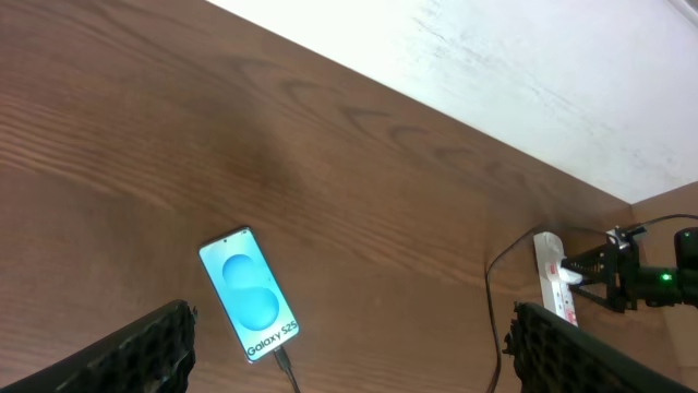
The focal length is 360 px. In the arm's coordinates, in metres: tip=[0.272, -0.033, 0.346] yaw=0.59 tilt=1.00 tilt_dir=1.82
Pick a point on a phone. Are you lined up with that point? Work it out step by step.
Phone: pixel (257, 310)
Going straight down, the gripper lands at: (193, 357)
Gap right in the picture: about 0.061 m
Gap up in the picture: about 0.053 m
Picture right, in the arm's axes = (cos(yaw), sin(yaw)) = (cos(0.59), sin(0.59)) = (0.831, 0.556)
Picture up, in the arm's axes = (-sin(yaw), cos(yaw)) = (-0.556, 0.831)
Move = gap right * picture right + gap up * picture up = 0.061 * (0.831, 0.556) + 0.053 * (-0.556, 0.831) = (0.021, 0.078) m
New position = tip + move = (0.272, -0.033) + (0.021, 0.078) = (0.293, 0.045) m
Length of the move = sqrt(0.021^2 + 0.078^2) = 0.081 m
Lined up (within 0.02 m)? 0.081 >= 0.02, so no
